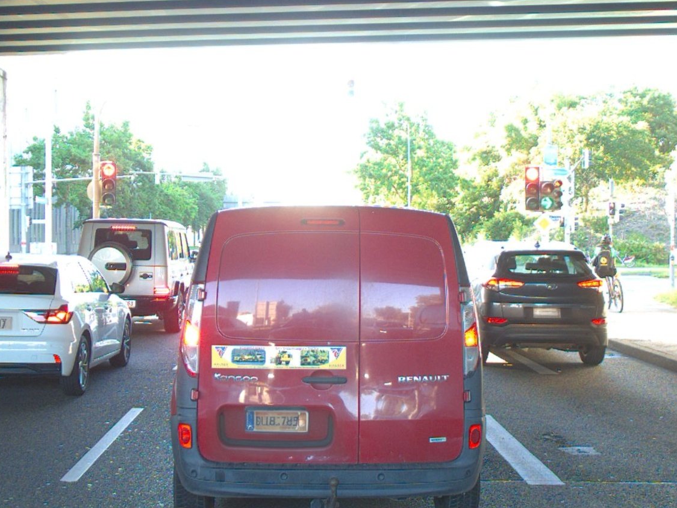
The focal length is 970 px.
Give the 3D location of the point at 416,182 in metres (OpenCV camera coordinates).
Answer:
(5.82, -5.11, 72.90)

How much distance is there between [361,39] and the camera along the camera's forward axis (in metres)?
18.9

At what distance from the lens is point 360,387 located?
505 centimetres

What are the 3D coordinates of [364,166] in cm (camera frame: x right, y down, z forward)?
(199, -642, 7444)

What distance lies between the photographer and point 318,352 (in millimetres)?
5063

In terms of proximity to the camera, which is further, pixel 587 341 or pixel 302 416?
pixel 587 341

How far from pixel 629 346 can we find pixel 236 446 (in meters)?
11.3

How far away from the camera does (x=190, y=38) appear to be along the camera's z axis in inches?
716

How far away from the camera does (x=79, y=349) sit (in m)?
9.87

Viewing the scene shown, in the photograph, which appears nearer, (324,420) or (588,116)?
(324,420)

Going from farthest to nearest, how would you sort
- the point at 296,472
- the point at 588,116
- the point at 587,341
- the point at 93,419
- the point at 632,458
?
the point at 588,116 > the point at 587,341 > the point at 93,419 > the point at 632,458 > the point at 296,472

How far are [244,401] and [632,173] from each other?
70.6m

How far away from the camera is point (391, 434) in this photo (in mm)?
5073

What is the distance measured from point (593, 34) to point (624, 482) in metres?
13.2

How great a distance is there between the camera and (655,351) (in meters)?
14.0

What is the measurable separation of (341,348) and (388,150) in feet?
223

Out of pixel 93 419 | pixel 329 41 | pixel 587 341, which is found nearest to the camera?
pixel 93 419

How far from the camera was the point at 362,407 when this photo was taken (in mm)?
5061

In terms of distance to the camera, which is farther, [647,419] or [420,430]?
[647,419]

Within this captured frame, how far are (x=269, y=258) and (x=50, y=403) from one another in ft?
17.2

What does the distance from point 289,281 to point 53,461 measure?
9.97ft

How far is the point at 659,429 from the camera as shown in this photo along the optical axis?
8.59 meters

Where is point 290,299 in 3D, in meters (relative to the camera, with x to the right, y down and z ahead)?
(-0.25, 0.23, 5.08)
